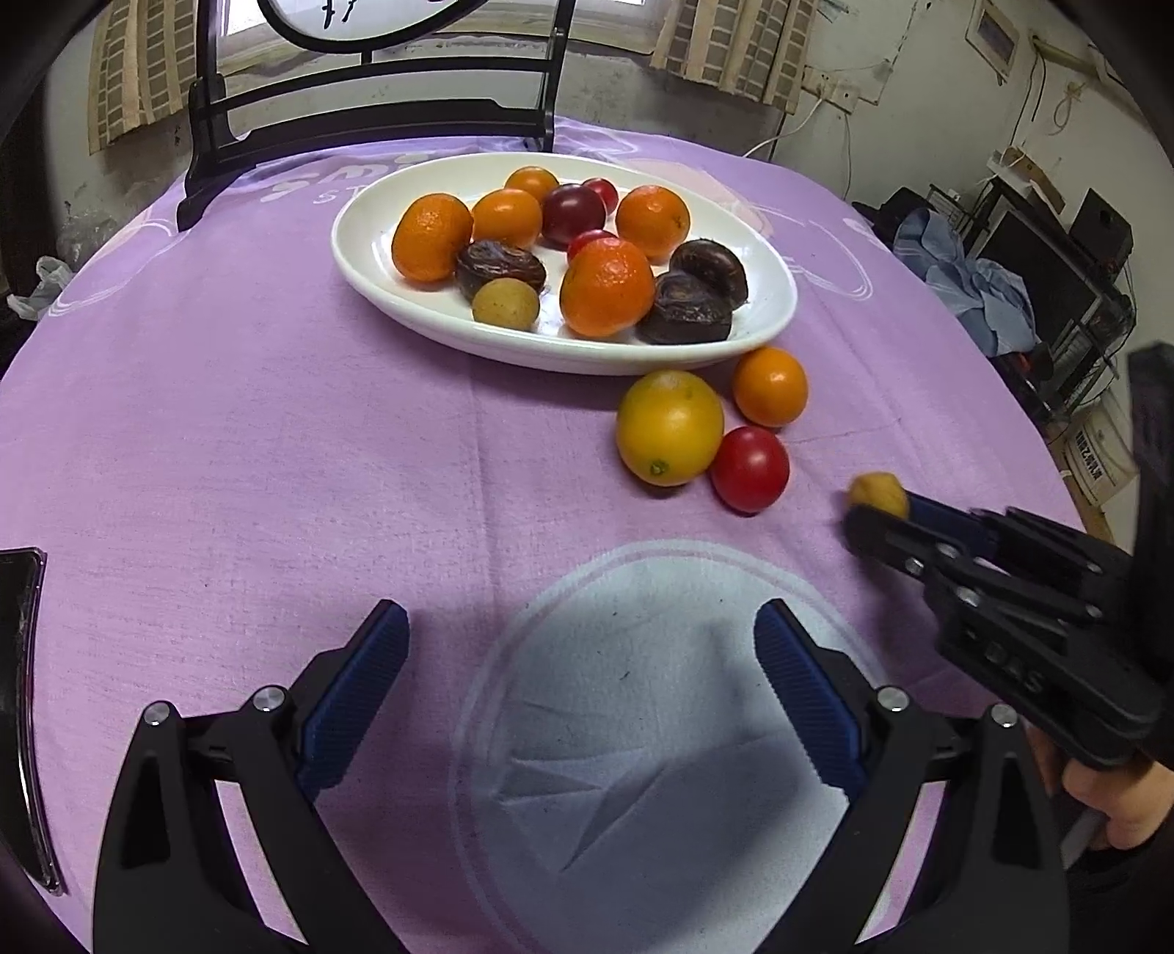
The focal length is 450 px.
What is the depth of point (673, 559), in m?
0.147
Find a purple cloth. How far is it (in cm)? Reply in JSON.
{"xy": [234, 459], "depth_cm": 13.5}
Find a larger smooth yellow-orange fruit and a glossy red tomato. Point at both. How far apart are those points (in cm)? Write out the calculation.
Larger smooth yellow-orange fruit: pixel (670, 419), depth ≈ 13.9 cm
Glossy red tomato: pixel (752, 465), depth ≈ 15.0 cm
Offset in the image plane ≈ 3.5 cm
Depth offset = 15.0 - 13.9 = 1.1 cm
Straight-line distance = √(offset in the image plane² + depth offset²) = √(3.5² + 1.1²) = 3.7 cm
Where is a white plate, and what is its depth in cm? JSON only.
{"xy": [360, 236], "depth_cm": 19.4}
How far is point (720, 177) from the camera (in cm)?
38.3
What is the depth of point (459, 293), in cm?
19.7
